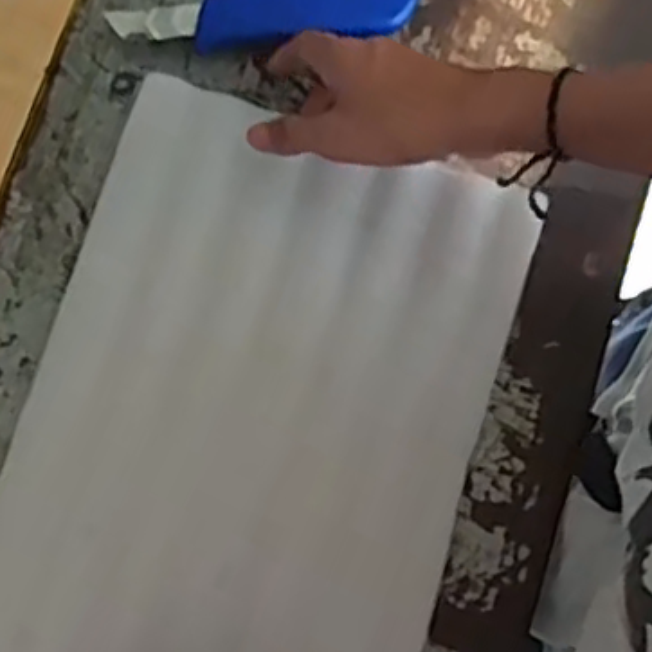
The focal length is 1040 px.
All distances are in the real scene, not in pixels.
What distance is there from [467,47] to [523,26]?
0.034 meters

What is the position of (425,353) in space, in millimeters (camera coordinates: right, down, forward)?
(55, 16, 576)

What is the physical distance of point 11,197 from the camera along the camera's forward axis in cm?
58.4

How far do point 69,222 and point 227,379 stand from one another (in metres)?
0.126

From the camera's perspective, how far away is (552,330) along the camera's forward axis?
22.81 inches

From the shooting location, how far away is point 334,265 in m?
0.579

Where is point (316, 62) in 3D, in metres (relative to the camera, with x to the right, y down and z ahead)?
(-0.005, -0.138, 0.547)

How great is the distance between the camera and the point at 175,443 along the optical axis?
570 mm

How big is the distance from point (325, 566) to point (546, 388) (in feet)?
0.508

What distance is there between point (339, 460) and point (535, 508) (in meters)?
0.108

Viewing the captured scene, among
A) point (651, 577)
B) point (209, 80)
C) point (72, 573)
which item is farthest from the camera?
point (209, 80)

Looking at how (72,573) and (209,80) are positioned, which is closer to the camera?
(72,573)

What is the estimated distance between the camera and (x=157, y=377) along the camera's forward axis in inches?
22.59

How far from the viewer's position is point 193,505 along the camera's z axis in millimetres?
564

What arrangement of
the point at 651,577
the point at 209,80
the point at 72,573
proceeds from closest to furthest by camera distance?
the point at 651,577 < the point at 72,573 < the point at 209,80

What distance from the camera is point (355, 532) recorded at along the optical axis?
56.3 centimetres

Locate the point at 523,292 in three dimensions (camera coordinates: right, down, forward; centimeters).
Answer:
(10.8, -1.8, 57.6)

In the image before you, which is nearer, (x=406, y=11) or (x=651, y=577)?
(x=651, y=577)

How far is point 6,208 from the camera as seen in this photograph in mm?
584

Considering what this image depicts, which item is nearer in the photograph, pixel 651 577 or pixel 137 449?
pixel 651 577

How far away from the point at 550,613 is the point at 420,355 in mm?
152

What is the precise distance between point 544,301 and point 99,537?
274mm

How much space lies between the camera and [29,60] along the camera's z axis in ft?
1.948
